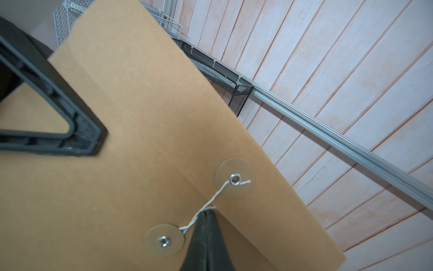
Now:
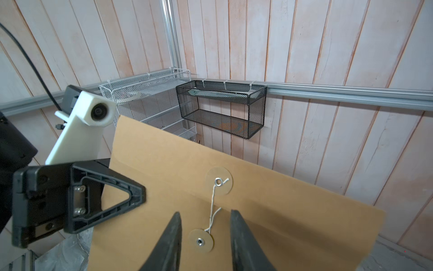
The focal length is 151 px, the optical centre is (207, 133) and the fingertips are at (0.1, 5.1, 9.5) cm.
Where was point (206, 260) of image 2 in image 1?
[156, 265]
